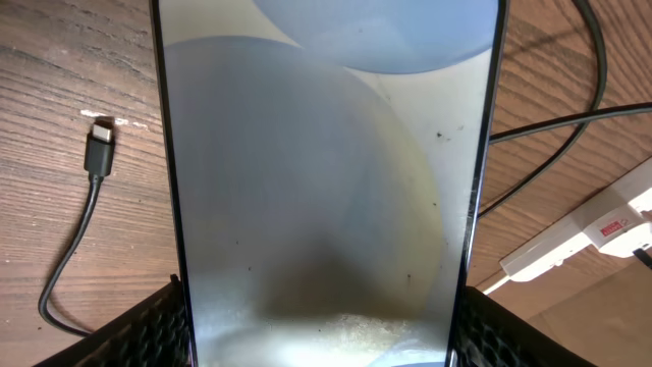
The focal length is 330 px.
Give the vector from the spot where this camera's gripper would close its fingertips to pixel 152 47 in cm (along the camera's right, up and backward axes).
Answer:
(-7.3, 9.2, -4.5)

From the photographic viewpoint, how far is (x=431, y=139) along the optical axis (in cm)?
7.3

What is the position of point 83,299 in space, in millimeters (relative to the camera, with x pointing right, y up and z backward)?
(-190, -89, -255)

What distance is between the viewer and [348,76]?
0.069 meters

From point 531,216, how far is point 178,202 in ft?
1.221

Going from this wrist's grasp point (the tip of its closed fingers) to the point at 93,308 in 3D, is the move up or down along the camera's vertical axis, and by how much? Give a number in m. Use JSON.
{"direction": "down", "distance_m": 0.068}

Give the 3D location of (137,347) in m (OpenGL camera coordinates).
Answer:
(-0.039, -0.033, -0.067)

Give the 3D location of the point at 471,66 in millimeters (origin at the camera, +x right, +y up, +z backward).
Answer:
(30, 24, -69)

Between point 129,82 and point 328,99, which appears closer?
point 328,99

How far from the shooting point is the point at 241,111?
0.237 feet

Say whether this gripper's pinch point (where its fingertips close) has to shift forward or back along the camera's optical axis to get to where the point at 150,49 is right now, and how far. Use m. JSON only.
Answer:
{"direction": "forward", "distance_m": 0.043}

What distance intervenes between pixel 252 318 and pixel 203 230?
0.027 metres

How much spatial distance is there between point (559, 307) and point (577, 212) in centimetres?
47.2

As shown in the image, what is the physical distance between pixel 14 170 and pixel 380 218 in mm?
187

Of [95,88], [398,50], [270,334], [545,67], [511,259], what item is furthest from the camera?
[511,259]

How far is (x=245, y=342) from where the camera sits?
0.297 ft

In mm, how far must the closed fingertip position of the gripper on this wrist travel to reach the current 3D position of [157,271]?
206

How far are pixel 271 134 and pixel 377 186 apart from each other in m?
0.027

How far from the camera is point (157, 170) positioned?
0.184m

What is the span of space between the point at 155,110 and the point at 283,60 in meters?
0.117

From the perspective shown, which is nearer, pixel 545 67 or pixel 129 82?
pixel 129 82

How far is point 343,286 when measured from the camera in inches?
3.30

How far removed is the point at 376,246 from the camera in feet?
0.264

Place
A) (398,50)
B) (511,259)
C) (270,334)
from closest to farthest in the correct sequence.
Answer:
(398,50)
(270,334)
(511,259)

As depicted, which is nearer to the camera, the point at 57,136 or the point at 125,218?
the point at 57,136

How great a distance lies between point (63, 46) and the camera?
0.424 ft

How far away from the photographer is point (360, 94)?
0.231ft
